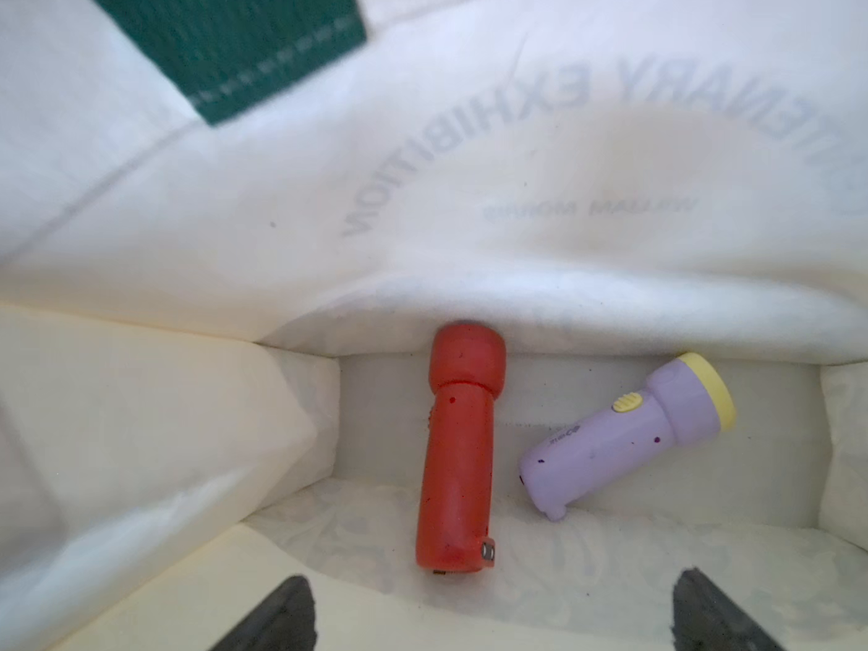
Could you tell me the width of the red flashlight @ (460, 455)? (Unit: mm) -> 35
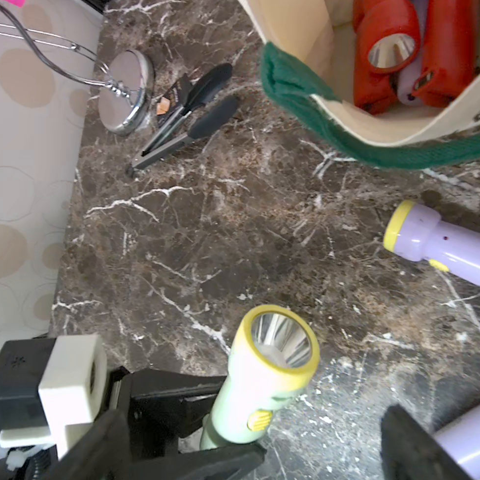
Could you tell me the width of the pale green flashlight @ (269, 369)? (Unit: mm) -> 37
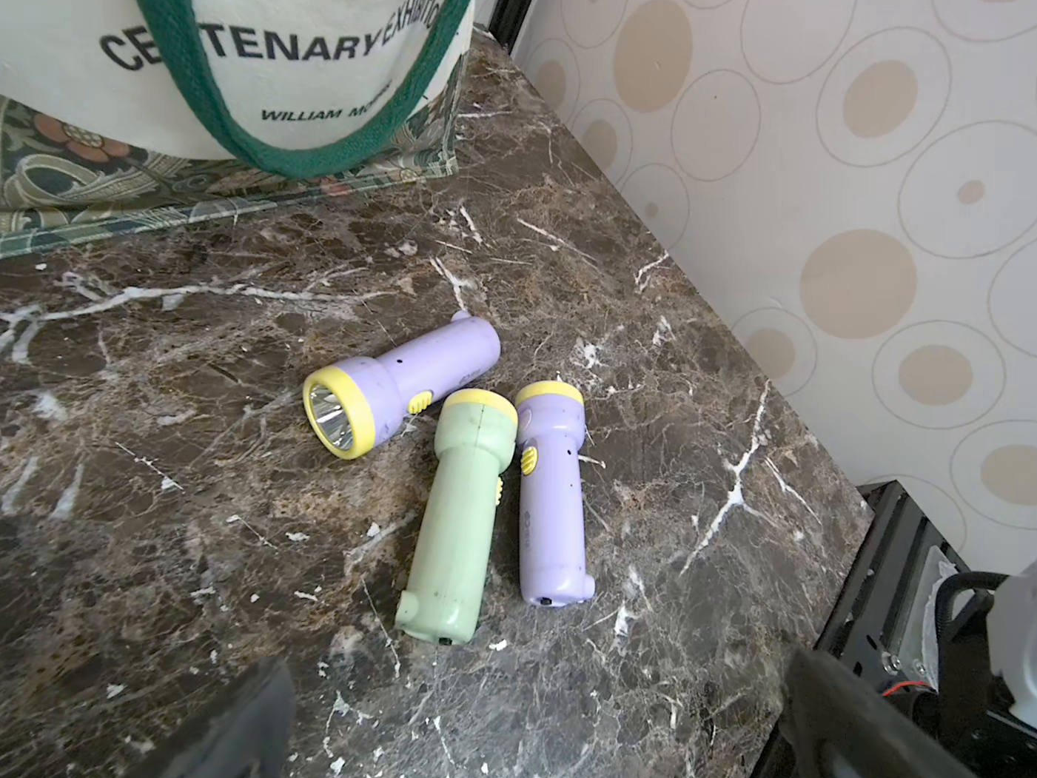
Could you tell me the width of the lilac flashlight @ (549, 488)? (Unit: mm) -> 35
